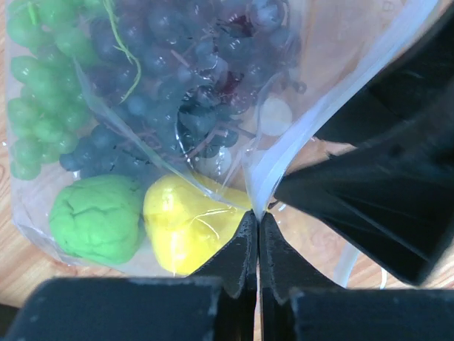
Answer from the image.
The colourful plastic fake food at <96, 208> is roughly 61 millimetres across.
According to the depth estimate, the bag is 196 millimetres from the camera.
